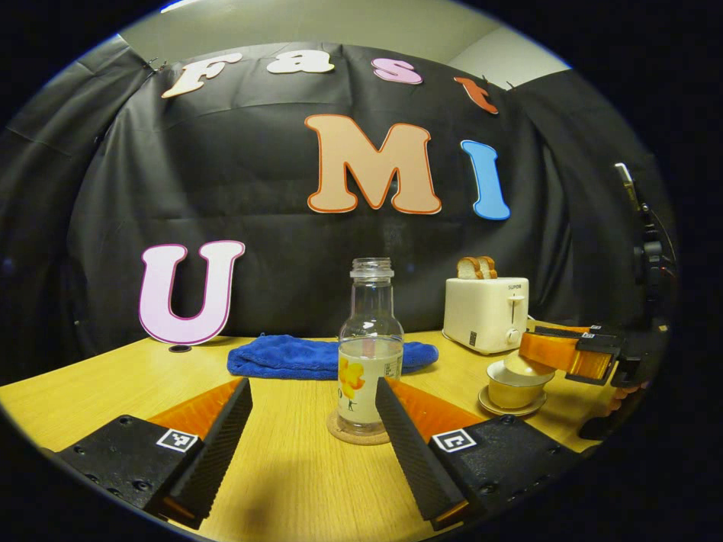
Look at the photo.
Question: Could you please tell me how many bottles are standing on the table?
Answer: There is one bottle on the table.

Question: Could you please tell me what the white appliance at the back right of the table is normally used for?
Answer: It is normally used for toasting slices of bread.

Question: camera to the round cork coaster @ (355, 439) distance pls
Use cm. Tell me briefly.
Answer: Around 17.4 cm.

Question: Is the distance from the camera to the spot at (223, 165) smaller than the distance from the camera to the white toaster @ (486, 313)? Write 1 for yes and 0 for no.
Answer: 0

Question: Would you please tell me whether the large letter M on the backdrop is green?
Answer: No, it isn't green.

